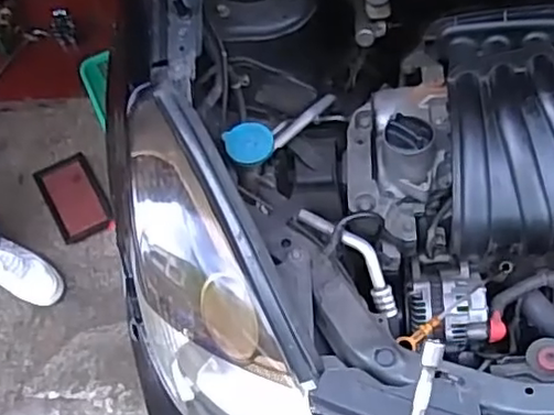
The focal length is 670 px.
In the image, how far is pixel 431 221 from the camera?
0.951 m

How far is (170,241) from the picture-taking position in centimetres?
90.3

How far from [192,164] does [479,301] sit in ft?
1.480

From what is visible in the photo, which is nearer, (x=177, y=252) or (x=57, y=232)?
(x=177, y=252)

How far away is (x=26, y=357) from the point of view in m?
1.673

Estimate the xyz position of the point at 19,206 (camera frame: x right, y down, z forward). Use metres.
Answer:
(-0.682, 0.005, 1.905)

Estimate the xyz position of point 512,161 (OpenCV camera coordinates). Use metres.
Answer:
(0.310, -0.061, 0.851)

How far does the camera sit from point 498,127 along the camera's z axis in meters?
0.863

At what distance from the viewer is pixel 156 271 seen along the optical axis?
2.922ft

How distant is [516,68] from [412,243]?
276mm

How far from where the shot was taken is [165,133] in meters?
0.820

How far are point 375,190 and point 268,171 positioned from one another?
14.9 cm

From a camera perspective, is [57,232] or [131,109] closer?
[131,109]

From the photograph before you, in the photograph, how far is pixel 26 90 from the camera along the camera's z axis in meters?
2.086

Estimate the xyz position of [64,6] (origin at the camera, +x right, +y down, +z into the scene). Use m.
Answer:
(-0.641, -0.612, 2.229)

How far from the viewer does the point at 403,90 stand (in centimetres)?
103.7

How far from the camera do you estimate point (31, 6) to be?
7.476ft

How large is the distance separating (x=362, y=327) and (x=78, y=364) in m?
1.050

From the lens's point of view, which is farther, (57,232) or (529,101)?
(57,232)

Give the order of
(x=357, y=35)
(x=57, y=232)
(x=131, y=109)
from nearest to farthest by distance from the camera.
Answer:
1. (x=131, y=109)
2. (x=357, y=35)
3. (x=57, y=232)

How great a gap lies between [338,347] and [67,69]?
1.565m

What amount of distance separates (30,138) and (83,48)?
351 mm

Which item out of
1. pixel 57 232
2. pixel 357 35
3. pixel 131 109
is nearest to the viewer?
pixel 131 109
